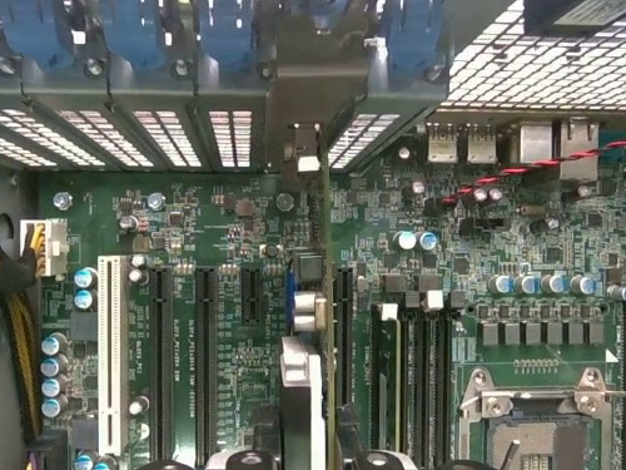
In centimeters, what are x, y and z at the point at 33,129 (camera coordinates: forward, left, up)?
(14.6, 8.6, 3.2)

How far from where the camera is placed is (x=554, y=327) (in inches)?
9.42

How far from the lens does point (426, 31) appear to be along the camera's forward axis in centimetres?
11.2

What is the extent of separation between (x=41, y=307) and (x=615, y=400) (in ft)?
0.911

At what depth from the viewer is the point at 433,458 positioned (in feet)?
0.759

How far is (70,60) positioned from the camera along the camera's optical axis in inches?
4.39

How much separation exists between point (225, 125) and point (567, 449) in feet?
0.731

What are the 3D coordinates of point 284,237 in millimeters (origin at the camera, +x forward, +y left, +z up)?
(230, 13, -1)

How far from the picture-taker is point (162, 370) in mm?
218

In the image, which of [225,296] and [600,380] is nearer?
[225,296]

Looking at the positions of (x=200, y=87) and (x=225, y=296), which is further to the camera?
(x=225, y=296)

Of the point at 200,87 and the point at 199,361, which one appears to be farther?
the point at 199,361

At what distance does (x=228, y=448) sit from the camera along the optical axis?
221 mm

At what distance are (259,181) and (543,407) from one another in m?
0.174

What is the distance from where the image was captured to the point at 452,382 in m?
0.236

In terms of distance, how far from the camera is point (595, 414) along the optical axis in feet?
0.795

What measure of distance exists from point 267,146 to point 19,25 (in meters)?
0.083
